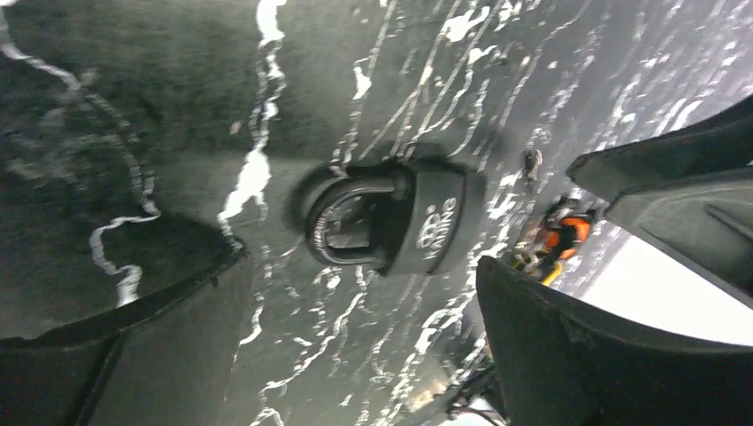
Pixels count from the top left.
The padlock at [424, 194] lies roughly 38 millimeters from the fingertips.
